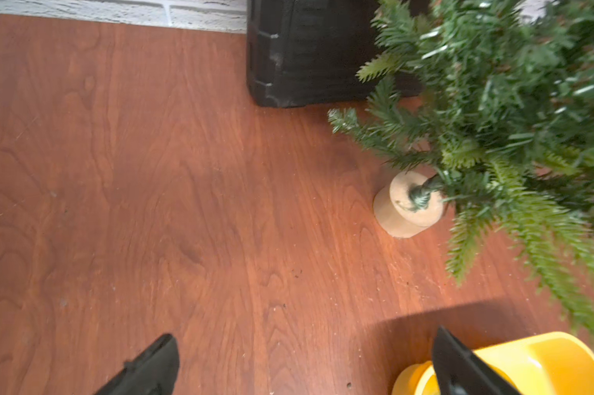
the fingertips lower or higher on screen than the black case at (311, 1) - Lower
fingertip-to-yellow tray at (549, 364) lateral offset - Right: 30 cm
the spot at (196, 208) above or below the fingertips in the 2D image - Above
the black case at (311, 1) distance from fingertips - 29 cm
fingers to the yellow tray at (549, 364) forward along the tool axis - 14 cm
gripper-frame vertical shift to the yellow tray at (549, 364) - Down: 24 cm
